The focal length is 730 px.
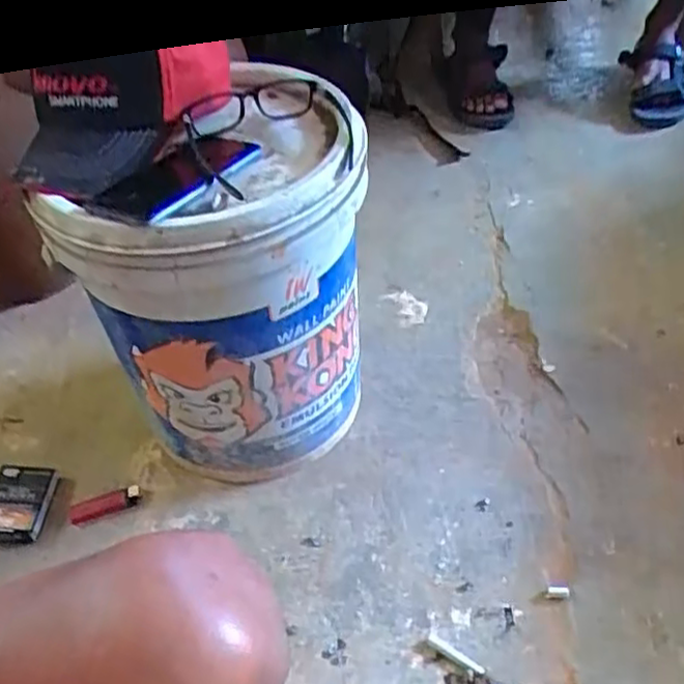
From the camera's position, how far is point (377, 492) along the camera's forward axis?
815mm

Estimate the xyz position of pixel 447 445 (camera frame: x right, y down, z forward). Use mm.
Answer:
(123, 120, 848)

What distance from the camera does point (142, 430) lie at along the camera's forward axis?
88.8 cm

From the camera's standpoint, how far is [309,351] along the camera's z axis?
73.3 centimetres

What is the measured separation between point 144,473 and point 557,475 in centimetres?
47.6

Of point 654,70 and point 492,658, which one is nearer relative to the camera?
point 492,658

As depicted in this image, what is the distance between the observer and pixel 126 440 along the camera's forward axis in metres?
0.893

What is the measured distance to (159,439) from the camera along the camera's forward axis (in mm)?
878

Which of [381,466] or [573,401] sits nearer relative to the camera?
[381,466]

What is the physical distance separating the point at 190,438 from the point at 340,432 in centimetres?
18.2

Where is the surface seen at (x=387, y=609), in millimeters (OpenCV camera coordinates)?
(44, 264, 717)

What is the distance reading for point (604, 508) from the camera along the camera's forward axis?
2.524 ft

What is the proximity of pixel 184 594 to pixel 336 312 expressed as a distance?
0.437 meters

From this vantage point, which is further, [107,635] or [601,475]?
[601,475]

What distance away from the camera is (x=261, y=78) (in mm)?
851

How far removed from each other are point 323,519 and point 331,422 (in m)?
0.109

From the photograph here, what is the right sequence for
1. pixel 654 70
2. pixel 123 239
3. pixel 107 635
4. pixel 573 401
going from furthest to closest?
1. pixel 654 70
2. pixel 573 401
3. pixel 123 239
4. pixel 107 635

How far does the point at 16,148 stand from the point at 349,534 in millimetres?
622

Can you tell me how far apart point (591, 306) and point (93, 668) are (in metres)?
0.761

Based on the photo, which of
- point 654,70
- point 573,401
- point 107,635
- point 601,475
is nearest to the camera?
point 107,635

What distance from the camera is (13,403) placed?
3.182ft

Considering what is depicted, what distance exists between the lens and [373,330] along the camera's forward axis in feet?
3.339

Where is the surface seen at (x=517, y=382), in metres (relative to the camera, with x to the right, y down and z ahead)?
(0.226, 0.053, 0.937)
